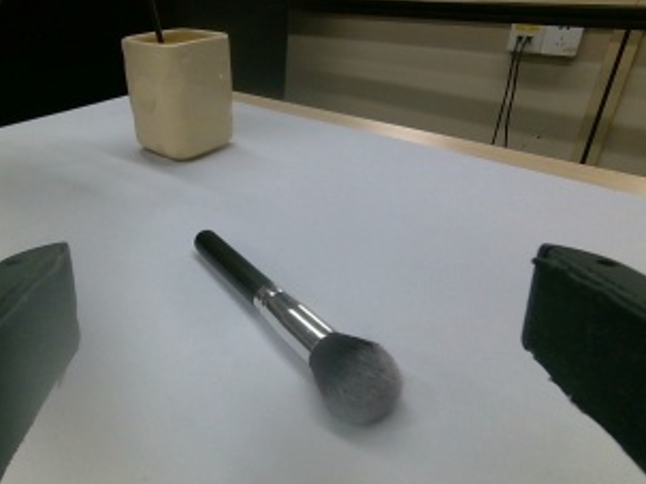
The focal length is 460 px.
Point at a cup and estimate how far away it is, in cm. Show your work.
Pixel: (178, 69)
Opposite edges: (131, 101), (230, 87)
Apparent span = √((230 - 131)² + (101 - 87)²) = 100 px
Physical span ≈ 9.6 cm
Depth = focal length × physical span / apparent span = 460 × 9.6 / 100 = 44.2 cm
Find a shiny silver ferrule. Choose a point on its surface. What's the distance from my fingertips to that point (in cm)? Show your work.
Where the fingertips would meet: at (293, 254), depth ≈ 11.2 cm
Shiny silver ferrule: at (299, 327), depth ≈ 22.1 cm
Forward = object depth - fingertip depth = 22.1 - 11.2 = 10.9 cm
Right of the fingertips ≈ 1.2 cm
Down from the fingertips ≈ 4.1 cm
Total distance = √(forward² + right² + down²) = √(10.9² + 1.2² + 4.1²) = 11.7 cm
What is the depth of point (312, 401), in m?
0.202
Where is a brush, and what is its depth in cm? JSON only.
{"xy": [352, 367], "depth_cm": 18.6}
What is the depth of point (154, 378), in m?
0.217
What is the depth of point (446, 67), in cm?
141.2
